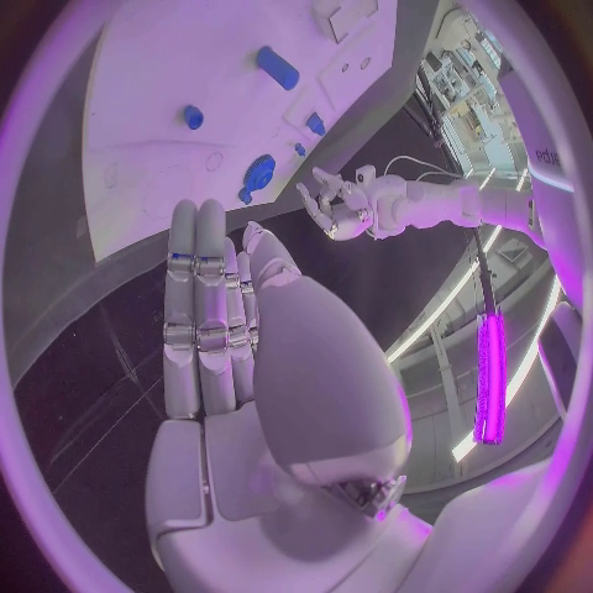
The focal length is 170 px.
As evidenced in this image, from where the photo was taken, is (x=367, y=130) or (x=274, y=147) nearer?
(x=274, y=147)

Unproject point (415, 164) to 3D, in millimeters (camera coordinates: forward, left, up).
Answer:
(512, -537, 448)

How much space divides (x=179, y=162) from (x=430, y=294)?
126.6 centimetres

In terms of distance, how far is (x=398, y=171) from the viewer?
21.59 inches

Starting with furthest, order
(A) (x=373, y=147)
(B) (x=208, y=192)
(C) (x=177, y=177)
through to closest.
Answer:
(A) (x=373, y=147) → (B) (x=208, y=192) → (C) (x=177, y=177)

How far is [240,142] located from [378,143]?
26.40 inches

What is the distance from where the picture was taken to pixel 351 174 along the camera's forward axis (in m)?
0.635

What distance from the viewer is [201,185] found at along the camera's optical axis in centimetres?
18.6

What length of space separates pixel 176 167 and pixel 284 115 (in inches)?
5.97

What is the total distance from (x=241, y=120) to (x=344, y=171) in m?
0.646

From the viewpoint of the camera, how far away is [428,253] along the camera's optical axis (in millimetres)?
800

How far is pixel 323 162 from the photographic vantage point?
17.21 inches

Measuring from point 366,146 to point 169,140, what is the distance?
74.2 cm

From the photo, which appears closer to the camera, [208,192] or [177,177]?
[177,177]

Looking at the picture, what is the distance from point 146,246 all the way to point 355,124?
52.1 cm

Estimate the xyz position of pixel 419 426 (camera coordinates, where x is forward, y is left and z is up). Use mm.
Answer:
(1699, -1862, -1520)

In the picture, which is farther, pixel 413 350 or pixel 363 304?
pixel 413 350

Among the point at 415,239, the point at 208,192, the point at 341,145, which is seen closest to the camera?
the point at 208,192

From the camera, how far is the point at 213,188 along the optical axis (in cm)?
20.7

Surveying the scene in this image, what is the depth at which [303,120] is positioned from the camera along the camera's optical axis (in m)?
0.207

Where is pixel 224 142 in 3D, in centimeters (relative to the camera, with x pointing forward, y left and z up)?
(15.6, 7.8, 14.4)

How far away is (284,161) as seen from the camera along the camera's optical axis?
29.0 centimetres

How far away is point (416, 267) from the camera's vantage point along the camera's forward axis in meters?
0.837
